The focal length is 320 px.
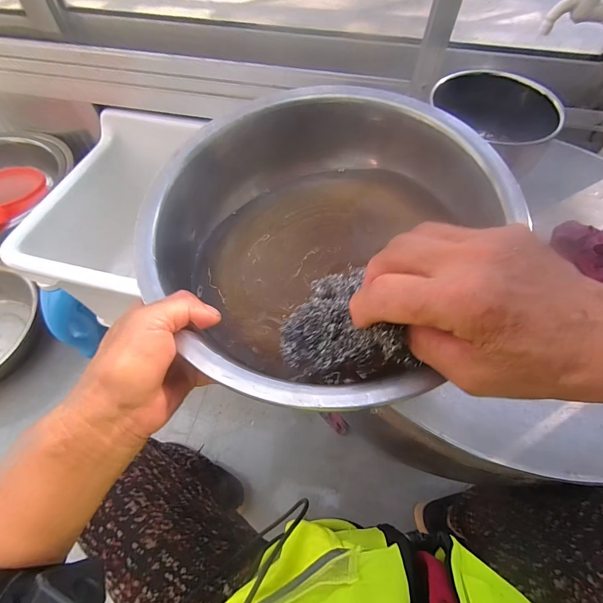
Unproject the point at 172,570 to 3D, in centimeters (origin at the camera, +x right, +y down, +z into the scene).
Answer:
(-14.6, 30.3, 36.5)

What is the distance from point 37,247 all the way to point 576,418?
850 mm

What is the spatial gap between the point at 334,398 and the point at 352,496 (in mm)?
757

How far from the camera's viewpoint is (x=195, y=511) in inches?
16.36

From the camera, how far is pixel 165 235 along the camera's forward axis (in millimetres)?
270

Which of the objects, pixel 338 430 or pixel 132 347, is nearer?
pixel 132 347

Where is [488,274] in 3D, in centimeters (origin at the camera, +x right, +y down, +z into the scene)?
(7.8, -1.1, 13.5)

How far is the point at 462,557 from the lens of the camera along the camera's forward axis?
0.243 metres

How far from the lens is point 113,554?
0.355 m

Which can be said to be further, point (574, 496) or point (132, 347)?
point (574, 496)

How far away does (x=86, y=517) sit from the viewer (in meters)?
0.196

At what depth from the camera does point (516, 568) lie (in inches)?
15.69

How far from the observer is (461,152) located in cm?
27.7

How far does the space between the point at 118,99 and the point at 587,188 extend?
0.917 metres

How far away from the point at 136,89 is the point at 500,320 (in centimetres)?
86.9

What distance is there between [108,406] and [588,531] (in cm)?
54.3

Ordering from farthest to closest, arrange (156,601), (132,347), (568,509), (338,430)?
(338,430) → (568,509) → (156,601) → (132,347)

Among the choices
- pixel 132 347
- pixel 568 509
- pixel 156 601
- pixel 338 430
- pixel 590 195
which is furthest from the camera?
pixel 338 430

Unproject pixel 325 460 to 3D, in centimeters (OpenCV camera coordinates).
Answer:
(6.3, 41.6, 84.9)

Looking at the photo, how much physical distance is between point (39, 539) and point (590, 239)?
55.0 cm

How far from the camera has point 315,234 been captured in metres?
0.319

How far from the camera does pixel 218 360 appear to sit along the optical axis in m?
0.209
